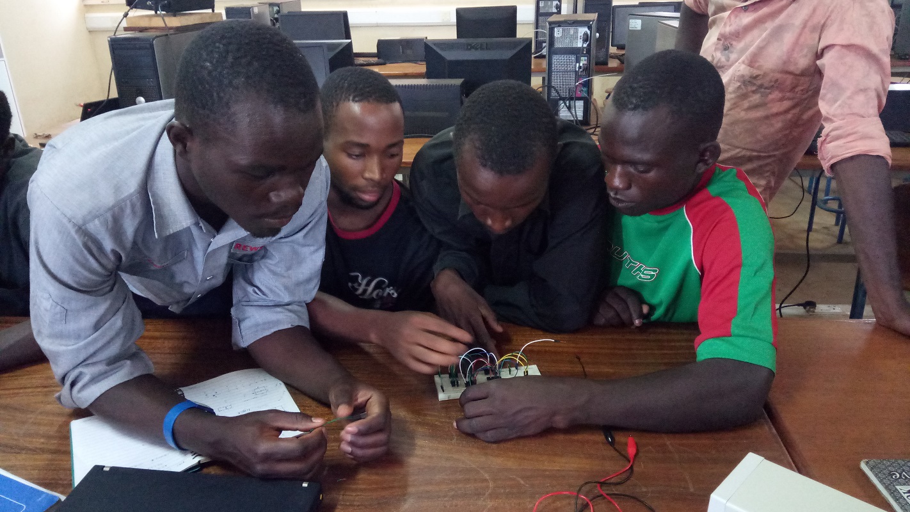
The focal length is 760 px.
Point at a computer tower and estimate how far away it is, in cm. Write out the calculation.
Position in the image: (571, 66)
Edge pixels: (569, 120), (571, 15)
Size in the image = √((571 − 569)² + (120 − 15)²) = 105 px
Physical size ≈ 40.9 cm
Distance = focal length × physical size ÷ size in the image = 760 × 40.9 ÷ 105 = 296.0 cm
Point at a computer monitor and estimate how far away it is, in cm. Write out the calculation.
Position in the image: (478, 60)
Edge pixels: (427, 60), (530, 60)
Size in the image = 530 − 427 = 103 px
Physical size ≈ 37.6 cm
Distance = focal length × physical size ÷ size in the image = 760 × 37.6 ÷ 103 = 277.4 cm
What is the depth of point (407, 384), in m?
1.335
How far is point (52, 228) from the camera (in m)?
1.108
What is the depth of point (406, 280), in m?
1.771
